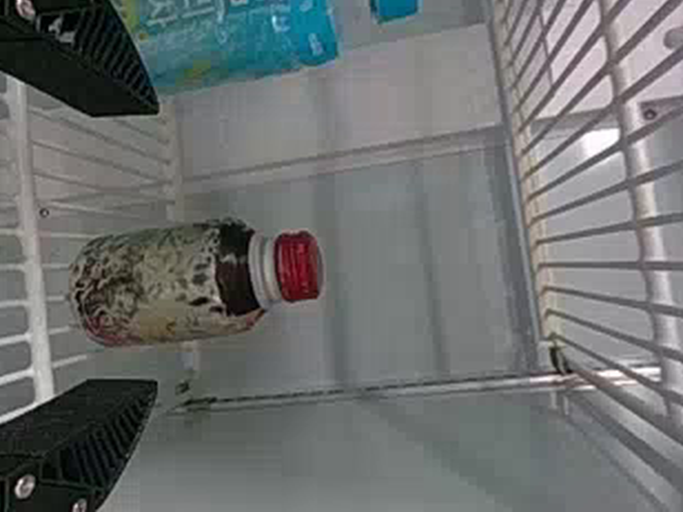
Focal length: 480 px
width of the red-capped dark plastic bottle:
6.1 centimetres.
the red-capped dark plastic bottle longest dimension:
13.4 centimetres.
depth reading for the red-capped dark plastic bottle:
24.2 centimetres.
